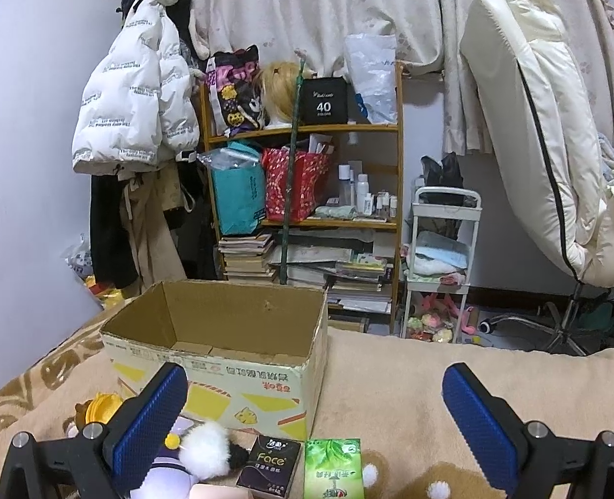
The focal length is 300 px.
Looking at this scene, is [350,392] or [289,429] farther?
[350,392]

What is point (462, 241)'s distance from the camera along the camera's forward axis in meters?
1.02

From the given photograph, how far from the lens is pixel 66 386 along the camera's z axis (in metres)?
0.33

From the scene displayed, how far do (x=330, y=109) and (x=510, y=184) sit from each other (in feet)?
2.00

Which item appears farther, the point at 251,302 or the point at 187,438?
the point at 251,302

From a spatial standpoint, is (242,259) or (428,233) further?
(242,259)

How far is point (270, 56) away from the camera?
105.2 centimetres

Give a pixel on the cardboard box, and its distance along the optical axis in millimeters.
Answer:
(223, 339), 416 millimeters

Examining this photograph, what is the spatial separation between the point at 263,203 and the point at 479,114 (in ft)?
2.77

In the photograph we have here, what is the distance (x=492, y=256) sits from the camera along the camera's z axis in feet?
3.81

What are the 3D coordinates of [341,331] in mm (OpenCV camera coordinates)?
(54, 129, 466)

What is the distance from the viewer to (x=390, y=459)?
0.24m

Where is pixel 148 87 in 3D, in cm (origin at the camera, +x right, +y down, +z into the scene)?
(-50.2, -52.7, 77.1)

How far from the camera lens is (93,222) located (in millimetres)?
949

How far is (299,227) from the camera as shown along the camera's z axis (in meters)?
1.12

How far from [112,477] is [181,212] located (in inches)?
49.04

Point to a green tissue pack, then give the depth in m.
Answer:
(332, 475), 0.209 m

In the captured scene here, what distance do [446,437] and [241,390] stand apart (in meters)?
0.22

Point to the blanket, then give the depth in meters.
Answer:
[415, 394], 0.326 meters

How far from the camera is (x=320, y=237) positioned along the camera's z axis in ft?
3.65
